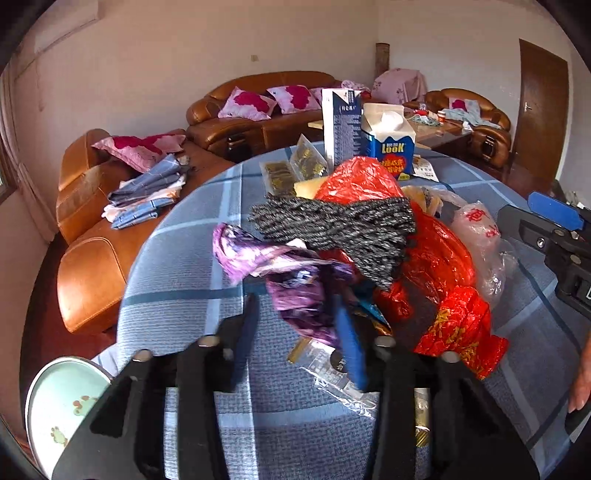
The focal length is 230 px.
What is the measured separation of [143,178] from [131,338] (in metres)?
0.937

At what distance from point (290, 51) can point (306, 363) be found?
129.44 inches

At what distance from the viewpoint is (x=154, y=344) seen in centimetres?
13.4

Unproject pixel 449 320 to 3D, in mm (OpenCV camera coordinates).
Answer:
(87, 44, 102)

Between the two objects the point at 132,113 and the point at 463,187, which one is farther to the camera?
the point at 132,113

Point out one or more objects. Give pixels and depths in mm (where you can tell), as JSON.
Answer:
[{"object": "purple foil wrapper", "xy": [296, 284], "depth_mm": 122}, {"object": "blue checked round table", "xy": [177, 281], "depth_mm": 184}, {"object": "trash bin", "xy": [55, 406]}]

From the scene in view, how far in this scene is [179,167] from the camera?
2.798 ft

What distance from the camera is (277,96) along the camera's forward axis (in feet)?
6.635

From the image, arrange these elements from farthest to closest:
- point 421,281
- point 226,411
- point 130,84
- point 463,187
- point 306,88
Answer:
point 306,88, point 130,84, point 463,187, point 421,281, point 226,411

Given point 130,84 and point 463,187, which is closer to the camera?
point 463,187

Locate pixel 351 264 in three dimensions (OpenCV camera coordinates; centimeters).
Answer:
(3.3, 1.3, 13.0)

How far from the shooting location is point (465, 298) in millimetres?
103

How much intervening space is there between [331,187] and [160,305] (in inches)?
6.73

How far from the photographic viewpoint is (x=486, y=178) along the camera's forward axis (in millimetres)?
288

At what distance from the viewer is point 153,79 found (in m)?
1.530

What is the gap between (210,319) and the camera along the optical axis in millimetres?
156

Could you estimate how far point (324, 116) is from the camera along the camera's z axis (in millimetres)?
266

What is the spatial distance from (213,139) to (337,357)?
1.753 metres
